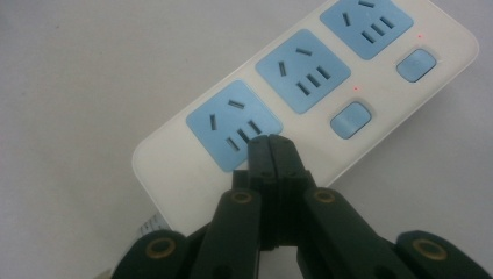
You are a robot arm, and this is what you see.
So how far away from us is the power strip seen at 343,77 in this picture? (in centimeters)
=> 11.8 cm
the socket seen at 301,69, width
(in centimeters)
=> 3.3 cm
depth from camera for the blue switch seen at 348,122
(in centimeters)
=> 11.3 cm
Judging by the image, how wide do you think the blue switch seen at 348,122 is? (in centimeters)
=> 1.1 cm
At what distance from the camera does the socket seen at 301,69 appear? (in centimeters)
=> 12.1 cm
